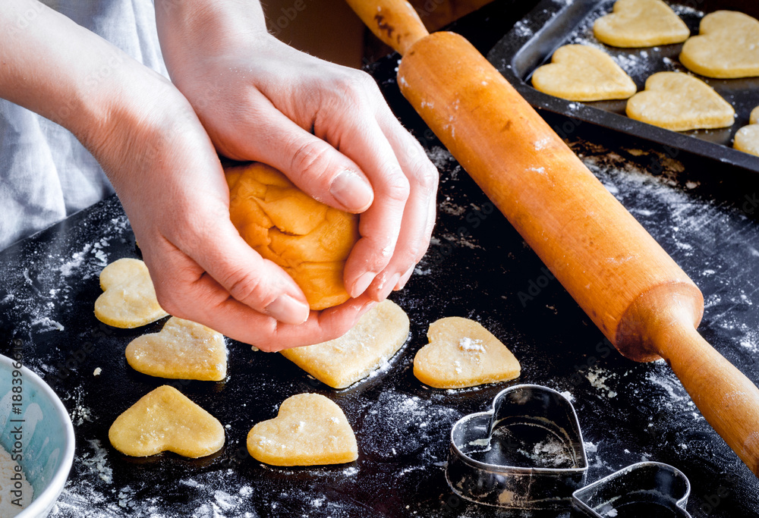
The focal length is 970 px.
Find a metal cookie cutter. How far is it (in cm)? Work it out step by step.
Pixel: (518, 451)
Edges: (445, 471), (581, 434)
Apparent size = √((581 − 445)² + (471 − 434)²) = 141 px
Physical size ≈ 6.4 cm
Depth = focal length × physical size / apparent size = 970 × 6.4 / 141 = 44.0 cm
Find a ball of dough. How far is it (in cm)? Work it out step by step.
Pixel: (293, 231)
Edges: (232, 167), (349, 296)
Apparent size = √((349 − 232)² + (296 − 167)²) = 174 px
Physical size ≈ 7.7 cm
Depth = focal length × physical size / apparent size = 970 × 7.7 / 174 = 42.9 cm
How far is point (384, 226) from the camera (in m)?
0.413
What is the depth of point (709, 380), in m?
0.435
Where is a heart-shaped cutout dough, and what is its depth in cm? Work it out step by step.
Pixel: (356, 347)
Edges: (307, 372), (407, 320)
Apparent size = √((407 − 307)² + (372 − 320)²) = 113 px
Physical size ≈ 5.6 cm
Depth = focal length × physical size / apparent size = 970 × 5.6 / 113 = 48.1 cm
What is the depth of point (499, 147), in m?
0.553
